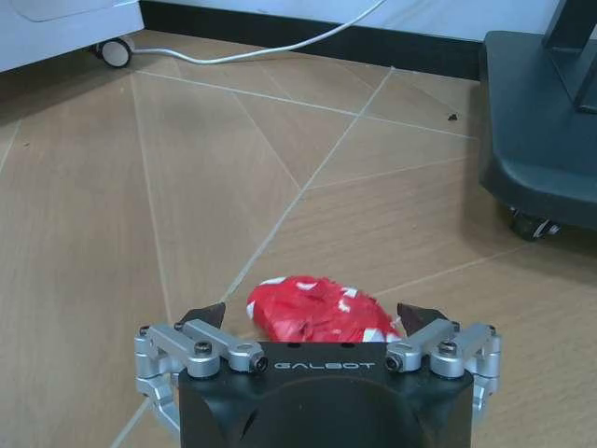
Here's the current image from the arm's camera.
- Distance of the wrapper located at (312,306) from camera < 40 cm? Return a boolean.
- true
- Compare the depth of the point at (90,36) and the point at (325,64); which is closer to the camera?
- the point at (90,36)
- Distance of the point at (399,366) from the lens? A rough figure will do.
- 12 cm
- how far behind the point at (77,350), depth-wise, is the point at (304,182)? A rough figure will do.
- 15 cm
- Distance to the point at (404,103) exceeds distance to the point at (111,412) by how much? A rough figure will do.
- 34 cm
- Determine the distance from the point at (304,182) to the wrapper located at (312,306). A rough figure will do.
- 18 cm
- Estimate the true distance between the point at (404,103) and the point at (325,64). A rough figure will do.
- 20 cm
